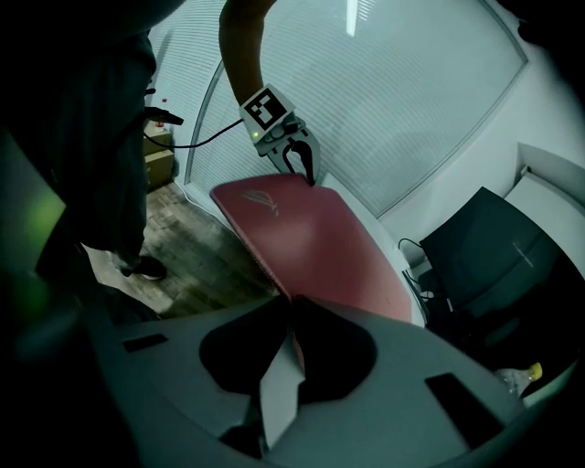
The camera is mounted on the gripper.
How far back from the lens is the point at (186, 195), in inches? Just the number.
36.1
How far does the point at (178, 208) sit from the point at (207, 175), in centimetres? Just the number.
32.6
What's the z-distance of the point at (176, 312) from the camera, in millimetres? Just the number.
540
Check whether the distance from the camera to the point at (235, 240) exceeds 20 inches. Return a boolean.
true
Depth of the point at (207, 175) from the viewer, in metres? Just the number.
0.823
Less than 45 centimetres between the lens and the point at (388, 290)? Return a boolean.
true
